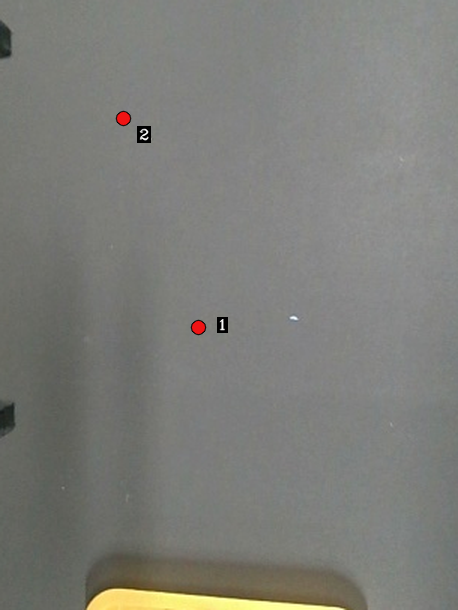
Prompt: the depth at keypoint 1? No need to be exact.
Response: 553 millimetres.

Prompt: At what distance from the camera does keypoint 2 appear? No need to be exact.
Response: 555 millimetres.

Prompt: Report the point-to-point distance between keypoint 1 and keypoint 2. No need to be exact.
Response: 216 millimetres.

